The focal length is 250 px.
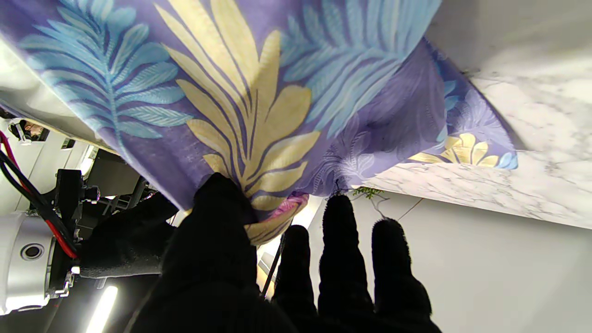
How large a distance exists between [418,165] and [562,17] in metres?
0.257

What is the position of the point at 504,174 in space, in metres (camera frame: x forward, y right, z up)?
(0.256, 0.219, 0.003)

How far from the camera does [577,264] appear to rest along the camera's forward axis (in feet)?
1.101

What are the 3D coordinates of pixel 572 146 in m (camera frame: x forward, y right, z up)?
(0.168, 0.192, 0.021)

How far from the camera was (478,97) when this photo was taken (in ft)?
0.489

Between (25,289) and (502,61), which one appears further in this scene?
(25,289)

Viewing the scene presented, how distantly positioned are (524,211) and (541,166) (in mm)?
197

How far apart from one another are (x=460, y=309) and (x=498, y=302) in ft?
0.183

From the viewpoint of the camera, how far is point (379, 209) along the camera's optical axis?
67.5 centimetres

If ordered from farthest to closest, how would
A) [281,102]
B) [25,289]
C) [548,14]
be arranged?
[25,289] → [548,14] → [281,102]

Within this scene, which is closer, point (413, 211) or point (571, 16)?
point (571, 16)

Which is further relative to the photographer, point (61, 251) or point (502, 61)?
point (61, 251)

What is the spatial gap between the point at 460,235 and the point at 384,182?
169mm

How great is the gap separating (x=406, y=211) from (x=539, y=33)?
1.788 feet

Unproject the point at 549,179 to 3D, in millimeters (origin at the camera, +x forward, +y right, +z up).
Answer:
(230, 240, -3)

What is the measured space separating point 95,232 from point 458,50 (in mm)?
301

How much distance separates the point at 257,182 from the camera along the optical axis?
91mm

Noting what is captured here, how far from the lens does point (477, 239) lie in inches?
17.60

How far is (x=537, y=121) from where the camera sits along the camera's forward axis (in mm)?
159

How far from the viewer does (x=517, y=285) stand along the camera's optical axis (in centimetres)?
37.5

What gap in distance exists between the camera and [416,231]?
1.805 feet

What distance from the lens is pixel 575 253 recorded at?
0.342 m

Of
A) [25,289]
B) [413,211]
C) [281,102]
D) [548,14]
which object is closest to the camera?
[281,102]
